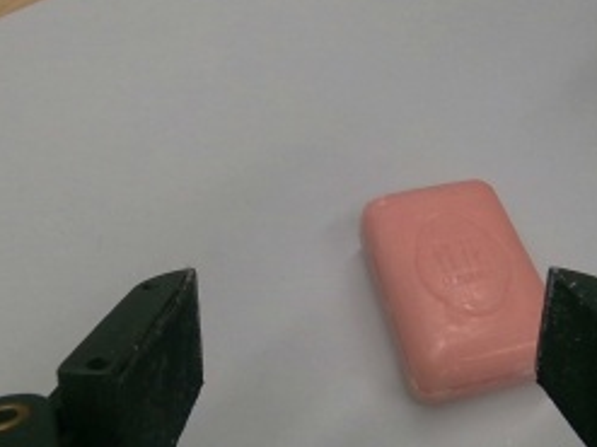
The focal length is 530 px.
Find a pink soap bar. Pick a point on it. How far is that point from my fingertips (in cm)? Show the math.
Where the fingertips would meet: pixel (359, 308), depth ~ 11.4 cm
Pink soap bar: pixel (458, 279), depth ~ 17.8 cm
Forward = object depth - fingertip depth = 17.8 - 11.4 = 6.4 cm
Right of the fingertips ~ 3.9 cm
Down from the fingertips ~ -0.6 cm
Straight-line distance = sqrt(forward**2 + right**2 + down**2) = sqrt(6.4**2 + 3.9**2 + (-0.6)**2) = 7.5 cm
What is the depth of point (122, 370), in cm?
6.9
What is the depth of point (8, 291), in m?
0.213
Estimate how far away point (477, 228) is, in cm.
18.9
